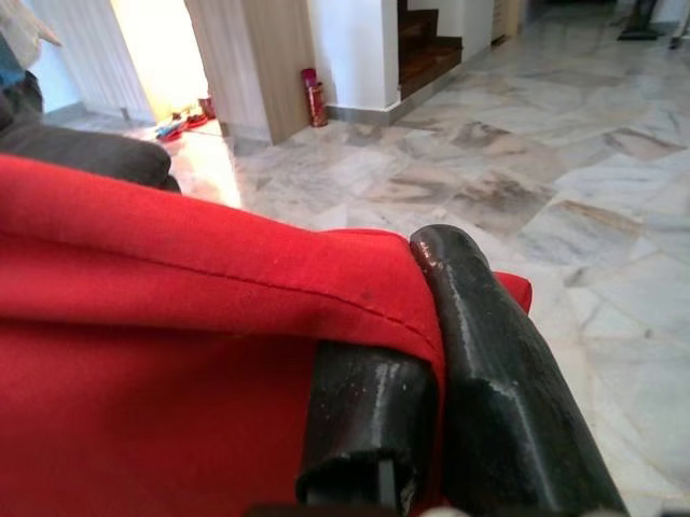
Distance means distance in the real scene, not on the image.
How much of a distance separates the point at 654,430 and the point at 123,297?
3.566ft

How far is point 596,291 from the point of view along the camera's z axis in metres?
1.17

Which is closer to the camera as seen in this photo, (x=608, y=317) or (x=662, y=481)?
(x=662, y=481)

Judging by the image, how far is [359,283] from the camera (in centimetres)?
6.1

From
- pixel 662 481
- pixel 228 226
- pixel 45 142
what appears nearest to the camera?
pixel 228 226

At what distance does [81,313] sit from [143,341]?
1.0cm

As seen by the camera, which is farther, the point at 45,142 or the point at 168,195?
the point at 45,142

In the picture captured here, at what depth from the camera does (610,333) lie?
3.443 feet

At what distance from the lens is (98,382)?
7.4cm

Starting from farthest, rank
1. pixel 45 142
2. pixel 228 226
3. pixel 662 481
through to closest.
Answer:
pixel 45 142
pixel 662 481
pixel 228 226

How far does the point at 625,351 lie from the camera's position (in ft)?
3.29

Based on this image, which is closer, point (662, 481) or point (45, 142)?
point (662, 481)

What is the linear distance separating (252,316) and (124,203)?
2.3cm

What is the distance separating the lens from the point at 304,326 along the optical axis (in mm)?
59

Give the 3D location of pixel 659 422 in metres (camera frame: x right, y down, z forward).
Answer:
(0.629, 0.343, 0.874)

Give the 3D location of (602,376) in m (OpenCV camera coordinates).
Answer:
(0.567, 0.275, 0.959)

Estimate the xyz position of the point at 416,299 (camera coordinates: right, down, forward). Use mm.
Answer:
(10, 7, 63)

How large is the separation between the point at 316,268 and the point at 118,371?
40mm

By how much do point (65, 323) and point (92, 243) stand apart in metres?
0.02

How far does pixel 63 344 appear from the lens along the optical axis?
0.238 ft

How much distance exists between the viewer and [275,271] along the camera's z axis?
60mm

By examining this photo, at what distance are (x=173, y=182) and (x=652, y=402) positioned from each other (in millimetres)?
1138

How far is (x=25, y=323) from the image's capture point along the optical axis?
0.07 metres
